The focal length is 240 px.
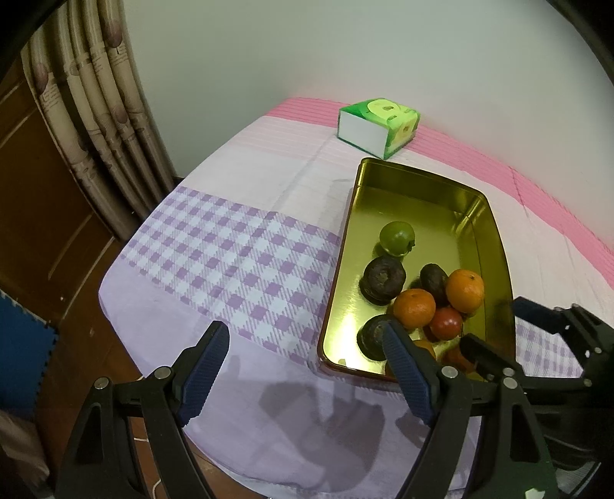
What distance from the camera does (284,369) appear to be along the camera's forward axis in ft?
0.595

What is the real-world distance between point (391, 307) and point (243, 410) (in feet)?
0.525

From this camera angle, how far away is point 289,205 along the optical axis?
0.275 m

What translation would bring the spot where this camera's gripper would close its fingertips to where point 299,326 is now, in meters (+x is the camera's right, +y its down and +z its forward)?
(-0.005, 0.021, 0.070)

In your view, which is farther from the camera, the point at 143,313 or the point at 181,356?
the point at 143,313

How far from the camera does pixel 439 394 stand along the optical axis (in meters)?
0.064

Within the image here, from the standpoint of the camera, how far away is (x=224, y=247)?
0.807 feet

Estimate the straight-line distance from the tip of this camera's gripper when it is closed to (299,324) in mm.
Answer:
73

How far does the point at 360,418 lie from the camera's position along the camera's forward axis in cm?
15.8

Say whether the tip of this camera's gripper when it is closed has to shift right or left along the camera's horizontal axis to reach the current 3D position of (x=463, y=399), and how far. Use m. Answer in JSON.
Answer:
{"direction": "right", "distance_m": 0.052}

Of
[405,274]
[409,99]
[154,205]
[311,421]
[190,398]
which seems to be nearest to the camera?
[190,398]

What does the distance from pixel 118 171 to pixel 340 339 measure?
3.217 ft

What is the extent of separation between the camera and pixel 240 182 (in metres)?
0.302

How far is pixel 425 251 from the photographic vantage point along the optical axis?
0.790 ft

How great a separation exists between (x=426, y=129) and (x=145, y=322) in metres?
0.604

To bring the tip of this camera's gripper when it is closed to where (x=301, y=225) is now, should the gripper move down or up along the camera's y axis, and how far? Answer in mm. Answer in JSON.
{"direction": "up", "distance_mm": 74}

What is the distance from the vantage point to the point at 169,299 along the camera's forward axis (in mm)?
213

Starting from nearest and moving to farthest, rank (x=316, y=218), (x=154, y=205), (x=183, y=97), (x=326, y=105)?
1. (x=316, y=218)
2. (x=326, y=105)
3. (x=183, y=97)
4. (x=154, y=205)

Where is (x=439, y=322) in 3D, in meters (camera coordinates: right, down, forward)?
(0.117, 0.053, 0.179)

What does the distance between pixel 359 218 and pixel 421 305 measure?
125 millimetres

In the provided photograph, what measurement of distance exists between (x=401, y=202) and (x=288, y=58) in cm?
45.5

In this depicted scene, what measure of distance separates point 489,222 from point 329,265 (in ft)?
0.664

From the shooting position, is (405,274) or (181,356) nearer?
(181,356)

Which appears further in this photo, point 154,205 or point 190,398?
point 154,205

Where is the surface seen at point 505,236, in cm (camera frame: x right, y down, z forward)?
(29.8, -3.7, 26.0)

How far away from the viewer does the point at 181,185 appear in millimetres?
304

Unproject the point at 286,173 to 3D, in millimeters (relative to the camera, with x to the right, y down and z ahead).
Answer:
(-26, -121, 310)
